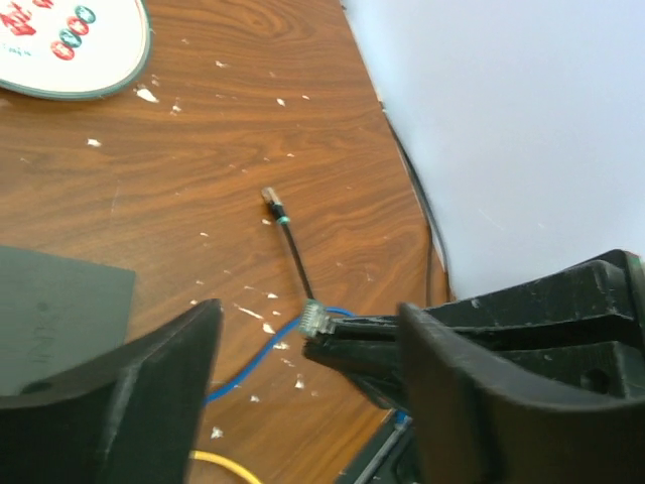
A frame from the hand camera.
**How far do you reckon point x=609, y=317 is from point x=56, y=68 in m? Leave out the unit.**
0.400

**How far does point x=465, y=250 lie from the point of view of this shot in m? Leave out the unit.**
0.765

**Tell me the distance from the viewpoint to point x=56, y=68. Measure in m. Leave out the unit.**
0.314

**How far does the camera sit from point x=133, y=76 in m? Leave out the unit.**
0.348

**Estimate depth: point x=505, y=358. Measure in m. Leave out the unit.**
0.143

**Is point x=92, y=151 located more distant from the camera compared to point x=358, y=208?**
no

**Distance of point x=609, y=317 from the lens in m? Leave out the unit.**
0.128

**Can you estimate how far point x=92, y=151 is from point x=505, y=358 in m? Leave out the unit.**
0.340

